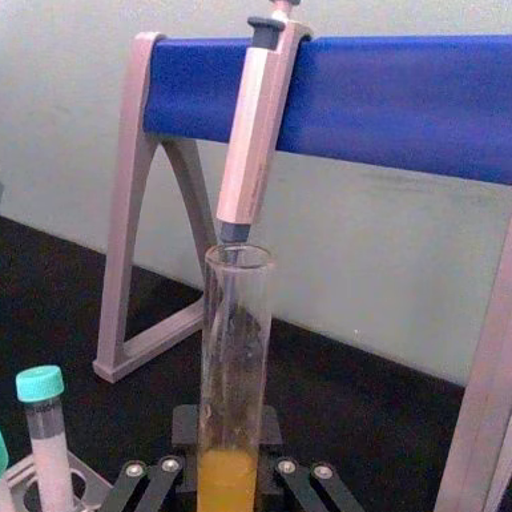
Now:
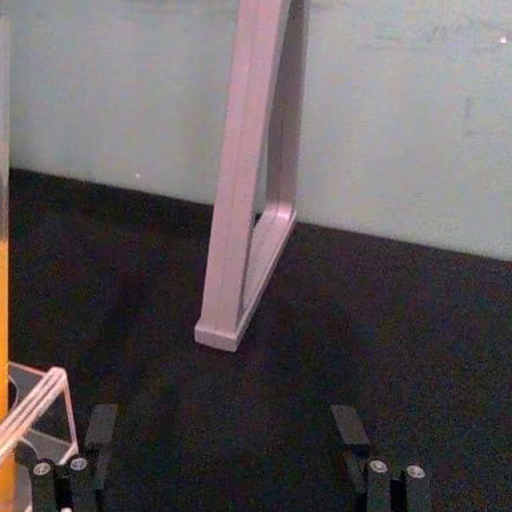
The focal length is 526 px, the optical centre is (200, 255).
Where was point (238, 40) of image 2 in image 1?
[500, 280]
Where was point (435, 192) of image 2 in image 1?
out of view
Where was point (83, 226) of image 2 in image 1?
[301, 385]
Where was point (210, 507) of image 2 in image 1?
out of view
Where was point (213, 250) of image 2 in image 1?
[449, 475]
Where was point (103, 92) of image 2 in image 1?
[332, 252]
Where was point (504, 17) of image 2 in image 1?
out of view
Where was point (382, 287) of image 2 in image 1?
out of view
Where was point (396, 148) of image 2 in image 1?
out of view
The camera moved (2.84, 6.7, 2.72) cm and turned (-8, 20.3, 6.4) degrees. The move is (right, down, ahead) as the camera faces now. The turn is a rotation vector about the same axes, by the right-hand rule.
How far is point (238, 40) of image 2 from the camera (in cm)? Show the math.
Match in image 1: (500, 280)
Lens distortion: small
With the camera's turn undone = (500, 280) rotated by (8, -20.3, -6.4) degrees = (285, 187)
Disparity in y = 187 - 40 = 147 px
Pixels from centre = 187 - 255 = -68 px
Depth = (focal length × move down - pixels from centre × move ahead) / disparity = (526 × 6.7 - (-68) × 2.72) / 147 = (3524.2 - (-184.96)) / 147 = 3709.16 / 147 = 25.2 cm
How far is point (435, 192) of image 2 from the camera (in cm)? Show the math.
Match in image 1: out of view, so can't triangulate
Depth by eye ≈ 39.2 cm
